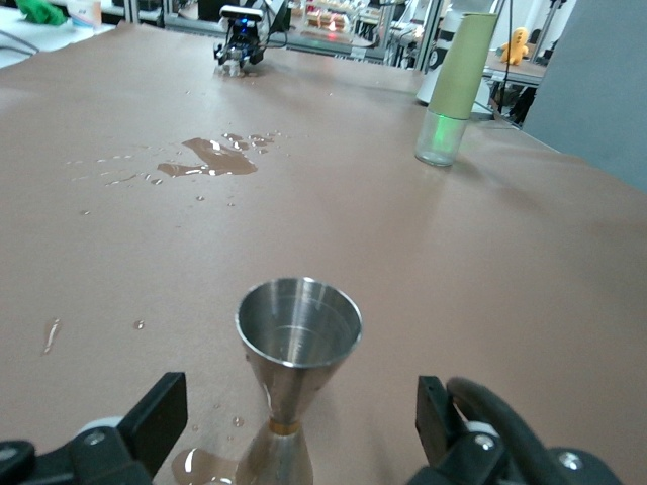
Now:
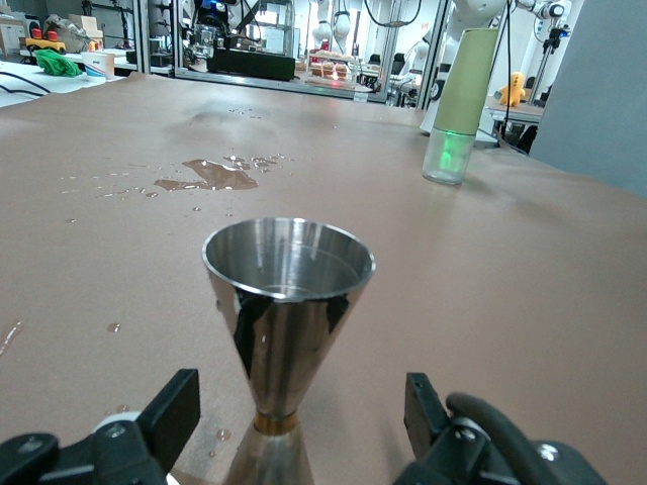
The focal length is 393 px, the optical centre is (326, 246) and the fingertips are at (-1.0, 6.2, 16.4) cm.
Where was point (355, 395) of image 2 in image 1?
[345, 386]
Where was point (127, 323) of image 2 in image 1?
[150, 321]
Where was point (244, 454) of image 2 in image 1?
[259, 446]
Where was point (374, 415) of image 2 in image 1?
[361, 404]
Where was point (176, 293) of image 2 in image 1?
[189, 290]
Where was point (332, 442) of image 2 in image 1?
[325, 427]
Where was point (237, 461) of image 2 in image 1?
[254, 450]
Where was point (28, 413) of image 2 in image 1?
[80, 404]
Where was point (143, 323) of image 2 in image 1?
[163, 321]
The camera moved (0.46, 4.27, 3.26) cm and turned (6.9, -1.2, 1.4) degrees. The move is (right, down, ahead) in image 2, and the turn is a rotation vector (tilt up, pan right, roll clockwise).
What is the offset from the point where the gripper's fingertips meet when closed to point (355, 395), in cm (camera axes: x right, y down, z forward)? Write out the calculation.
Same point in image 1: (345, 386)
Lens distortion: small
With the camera's turn undone = (345, 386) rotated by (-6.9, 1.2, -1.4) degrees = (359, 442)
Disparity in y = 442 − 395 = 47 px
Pixels from centre = 442 − 246 = 196 px
Depth = (focal length × move down − pixels from centre × move ahead) ÷ disparity = (393 × 4.27 − 196 × 3.26) ÷ 47 = (1678.11 − 638.96) ÷ 47 = 1039.15 ÷ 47 = 22.1 cm
Right of the camera = (x − centre x) × depth ÷ focal length = (355 − 326) × 22.1 ÷ 393 = 1.6 cm
Down from the camera = (y − centre y) × depth ÷ focal length = (395 − 246) × 22.1 ÷ 393 = 8.4 cm
From the fingertips = (right, down, depth) − fingertips = (1.6, 8.4, 22.1) − (-1.0, 6.2, 16.4) = (2.6, 2.2, 5.7) cm
Between the fingers? no
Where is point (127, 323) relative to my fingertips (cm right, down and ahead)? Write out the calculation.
Same point in image 1: (150, 321)
Lens distortion: small
With the camera's turn undone = (150, 321) rotated by (-6.9, 1.2, -1.4) degrees = (157, 375)
Disparity in y = 375 − 323 = 52 px
Pixels from centre = 375 − 246 = 129 px
Depth = (focal length × move down − pixels from centre × move ahead) ÷ disparity = (393 × 4.27 − 129 × 3.26) ÷ 52 = (1678.11 − 420.54) ÷ 52 = 1257.57 ÷ 52 = 24.2 cm
Right of the camera = (x − centre x) × depth ÷ focal length = (127 − 326) × 24.2 ÷ 393 = -12.3 cm
Down from the camera = (y − centre y) × depth ÷ focal length = (323 − 246) × 24.2 ÷ 393 = 4.7 cm
From the fingertips = (right, down, depth) − fingertips = (-12.3, 4.7, 24.2) − (-1.0, 6.2, 16.4) = (-11.3, -1.5, 7.8) cm
Between the fingers? no
